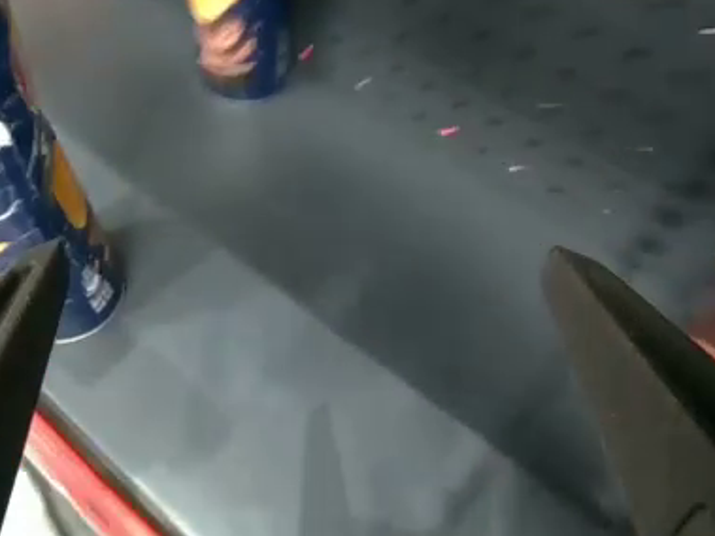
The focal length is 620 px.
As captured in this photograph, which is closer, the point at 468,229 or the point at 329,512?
the point at 329,512

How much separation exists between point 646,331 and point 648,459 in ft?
0.063

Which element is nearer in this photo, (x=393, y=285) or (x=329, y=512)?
(x=329, y=512)

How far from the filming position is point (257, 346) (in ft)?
1.111

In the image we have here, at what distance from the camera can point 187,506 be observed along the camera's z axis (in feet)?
0.956

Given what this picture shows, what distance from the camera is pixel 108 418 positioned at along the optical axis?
311 millimetres

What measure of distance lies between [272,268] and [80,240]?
11.7 centimetres

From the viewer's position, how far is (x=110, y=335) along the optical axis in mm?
335

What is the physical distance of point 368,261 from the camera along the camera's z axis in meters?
0.375

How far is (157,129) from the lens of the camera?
41.5cm

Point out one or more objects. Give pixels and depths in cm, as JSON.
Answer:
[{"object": "back can", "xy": [238, 12], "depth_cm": 39.4}]

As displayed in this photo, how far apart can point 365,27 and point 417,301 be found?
0.653 feet

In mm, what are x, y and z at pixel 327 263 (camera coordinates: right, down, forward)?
(-19, -3, 372)

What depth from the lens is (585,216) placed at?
0.400 meters

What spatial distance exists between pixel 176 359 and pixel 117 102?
20.8 cm

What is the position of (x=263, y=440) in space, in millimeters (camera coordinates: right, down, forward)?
(-49, 89, 311)

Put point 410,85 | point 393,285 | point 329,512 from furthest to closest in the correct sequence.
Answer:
point 410,85, point 393,285, point 329,512

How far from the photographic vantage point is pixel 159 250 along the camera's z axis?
36.6 centimetres
